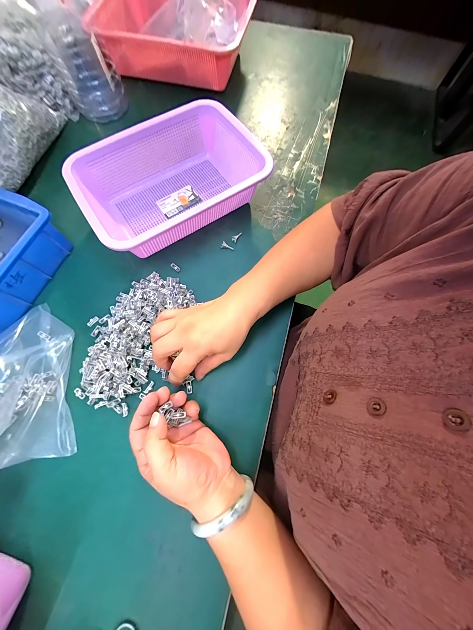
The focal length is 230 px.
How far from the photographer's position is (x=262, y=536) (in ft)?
0.697

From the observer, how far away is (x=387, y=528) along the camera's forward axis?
0.464ft

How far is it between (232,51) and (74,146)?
342 mm

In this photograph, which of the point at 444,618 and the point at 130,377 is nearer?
the point at 444,618

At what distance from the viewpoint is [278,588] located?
199 millimetres

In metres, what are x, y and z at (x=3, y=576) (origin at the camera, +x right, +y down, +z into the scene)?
(-0.212, 0.238, 0.213)

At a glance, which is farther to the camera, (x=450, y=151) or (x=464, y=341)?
(x=450, y=151)

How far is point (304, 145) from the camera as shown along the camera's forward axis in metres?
0.447

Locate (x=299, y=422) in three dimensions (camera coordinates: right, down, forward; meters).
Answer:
(0.061, 0.102, 0.223)

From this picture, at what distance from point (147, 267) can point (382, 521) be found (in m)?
0.371

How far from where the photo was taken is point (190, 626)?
23.3cm

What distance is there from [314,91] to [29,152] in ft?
1.816

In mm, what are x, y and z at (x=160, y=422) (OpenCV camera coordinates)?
(-71, 101, 219)

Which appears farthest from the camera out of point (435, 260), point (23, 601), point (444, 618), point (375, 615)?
point (23, 601)

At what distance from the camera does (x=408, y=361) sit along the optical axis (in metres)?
0.175

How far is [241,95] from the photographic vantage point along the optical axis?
492 millimetres

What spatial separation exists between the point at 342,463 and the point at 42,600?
341mm

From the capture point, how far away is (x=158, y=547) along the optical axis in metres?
0.257

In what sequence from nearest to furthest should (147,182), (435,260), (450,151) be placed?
(435,260), (147,182), (450,151)

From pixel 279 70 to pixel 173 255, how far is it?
50.3 centimetres

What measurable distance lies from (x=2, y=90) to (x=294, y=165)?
0.484 m

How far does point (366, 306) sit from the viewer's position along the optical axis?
214 mm

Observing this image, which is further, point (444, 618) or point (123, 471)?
point (123, 471)
